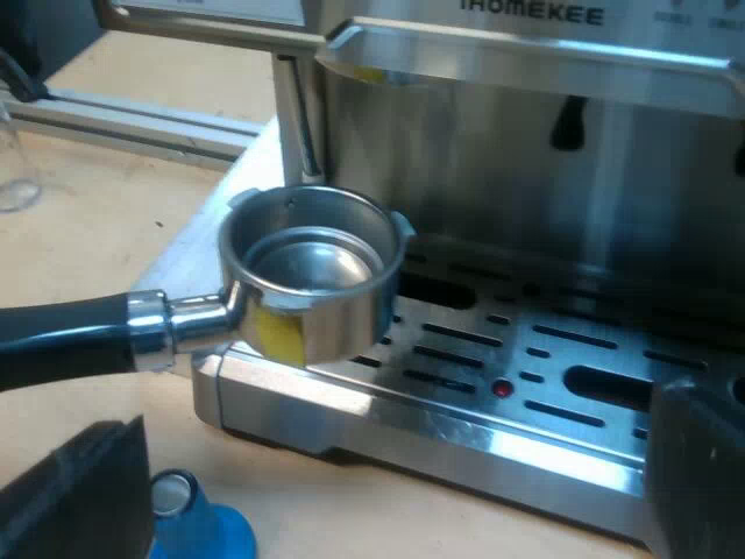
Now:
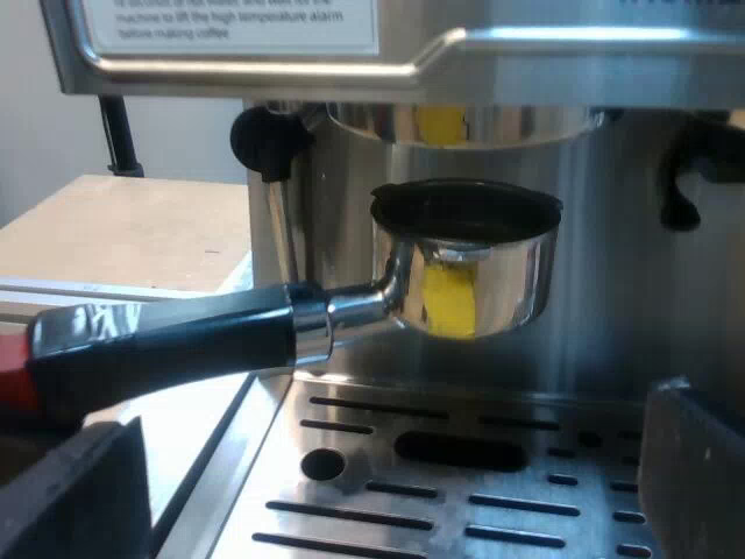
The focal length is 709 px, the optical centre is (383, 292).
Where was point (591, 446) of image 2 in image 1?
[529, 295]
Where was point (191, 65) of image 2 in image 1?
[180, 19]
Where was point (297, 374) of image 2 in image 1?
hidden
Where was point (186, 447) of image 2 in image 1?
hidden
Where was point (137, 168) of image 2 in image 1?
out of view
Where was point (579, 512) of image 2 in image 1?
[500, 345]
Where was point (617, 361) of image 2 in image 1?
[565, 229]
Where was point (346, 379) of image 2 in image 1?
hidden
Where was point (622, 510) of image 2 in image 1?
[533, 347]
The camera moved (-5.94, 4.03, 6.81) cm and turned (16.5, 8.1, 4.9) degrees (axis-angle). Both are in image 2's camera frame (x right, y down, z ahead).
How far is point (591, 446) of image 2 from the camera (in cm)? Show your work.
In image 1: (529, 295)
Lens distortion: small
With the camera's turn undone = (529, 295) rotated by (-16.5, -8.1, -4.9) degrees = (439, 495)
Parallax in x = 439 − 591 = -152 px
Pixels from centre = 439 − 383 = 56 px
Depth = (focal length × move right − pixels from centre × move ahead) / parallax = (709 × (-5.94) − 56 × 6.81) / (-152) = (-4211.46 − 381.36) / (-152) = -4592.82 / (-152) = 30.2 cm
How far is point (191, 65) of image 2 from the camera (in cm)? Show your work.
In image 1: (180, 19)
Lens distortion: small
With the camera's turn undone = (180, 19) rotated by (-16.5, -8.1, -4.9) degrees = (68, 249)
Parallax in y = 249 − 65 = 184 px
Pixels from centre = 249 − 292 = -43 px
Depth = (focal length × move down − pixels from centre × move ahead) / parallax = (709 × 4.03 − (-43) × 6.81) / 184 = (2857.27 − (-292.83)) / 184 = 3150.1 / 184 = 17.1 cm
